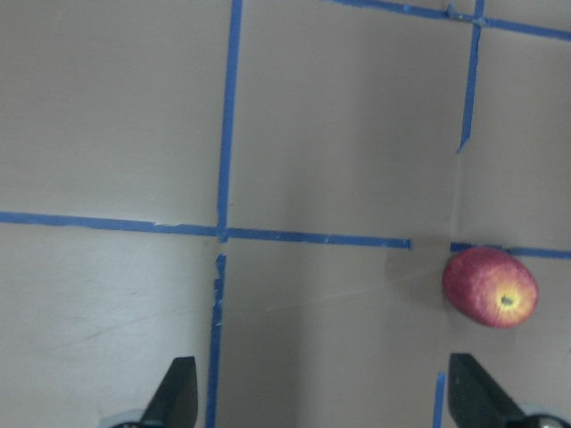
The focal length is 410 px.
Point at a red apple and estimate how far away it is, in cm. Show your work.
Position in the image: (488, 284)
Endpoints: (470, 317), (511, 256)
Size in pixels = sqrt((511 - 470)^2 + (317 - 256)^2) = 73 px
True size: about 6.9 cm
Depth = focal length * true size / size in pixels = 410 * 6.9 / 73 = 38.8 cm
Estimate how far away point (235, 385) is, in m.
0.413
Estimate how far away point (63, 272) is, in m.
0.385
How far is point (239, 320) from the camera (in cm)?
41.0
